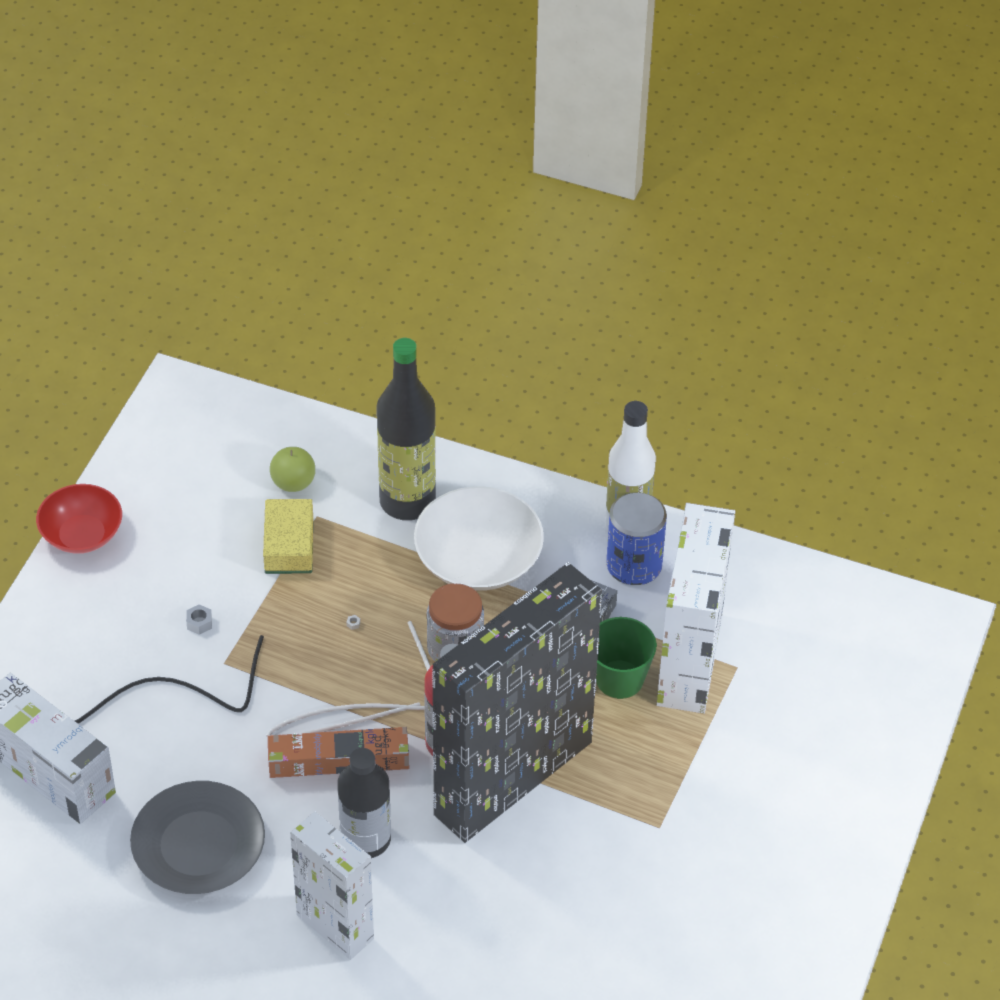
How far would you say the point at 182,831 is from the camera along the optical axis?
11.285ft

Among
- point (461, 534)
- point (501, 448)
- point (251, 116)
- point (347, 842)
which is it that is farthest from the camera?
point (251, 116)

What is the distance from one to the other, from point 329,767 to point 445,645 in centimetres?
21.8

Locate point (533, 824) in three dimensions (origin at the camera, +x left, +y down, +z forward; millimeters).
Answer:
(-41, 398, 3458)

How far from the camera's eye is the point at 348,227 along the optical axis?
497.9 centimetres

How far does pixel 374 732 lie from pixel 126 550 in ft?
1.519

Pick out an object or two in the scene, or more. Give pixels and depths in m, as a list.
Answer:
- bottle [406,439]: 3.635 m
- plate [197,837]: 3.434 m

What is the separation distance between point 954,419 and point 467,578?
1.315m

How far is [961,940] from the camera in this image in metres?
4.067

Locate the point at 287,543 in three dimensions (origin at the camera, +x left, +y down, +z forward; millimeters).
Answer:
(278, 57, 3680)

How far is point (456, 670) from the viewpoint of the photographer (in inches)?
126.53

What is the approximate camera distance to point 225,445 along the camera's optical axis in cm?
384.3

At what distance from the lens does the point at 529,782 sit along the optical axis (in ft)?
11.376

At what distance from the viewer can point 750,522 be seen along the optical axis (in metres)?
4.560

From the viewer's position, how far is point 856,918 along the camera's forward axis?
3.378m

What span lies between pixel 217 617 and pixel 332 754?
0.949 ft

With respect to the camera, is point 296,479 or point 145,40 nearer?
point 296,479
